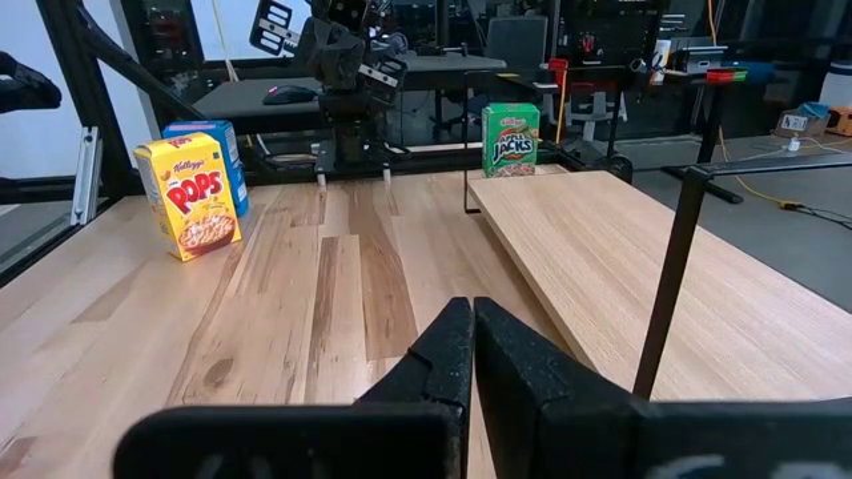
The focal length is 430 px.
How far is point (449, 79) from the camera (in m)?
1.09
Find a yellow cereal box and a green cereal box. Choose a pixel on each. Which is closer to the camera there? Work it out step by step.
Yellow cereal box: pixel (181, 164), depth ≈ 45.0 cm
Green cereal box: pixel (510, 119), depth ≈ 61.1 cm
Depths: 45.0 < 61.1
Closer: yellow cereal box
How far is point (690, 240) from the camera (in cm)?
17.1
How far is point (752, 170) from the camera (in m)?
0.16
